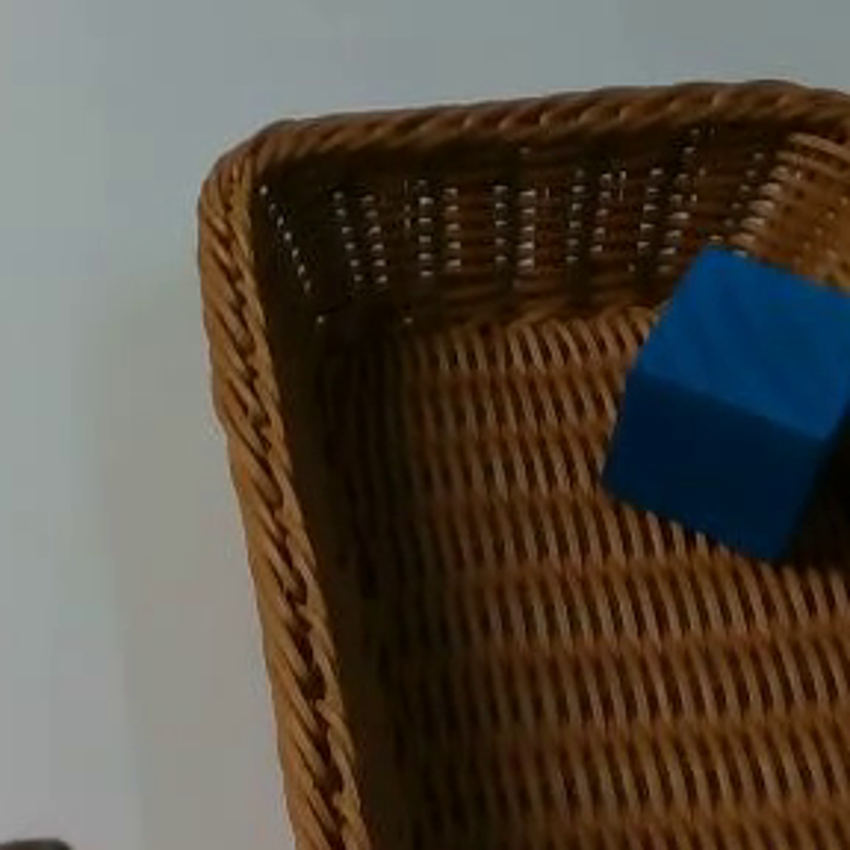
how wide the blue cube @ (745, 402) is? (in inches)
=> 2.0 in.
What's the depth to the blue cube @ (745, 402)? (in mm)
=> 439 mm.
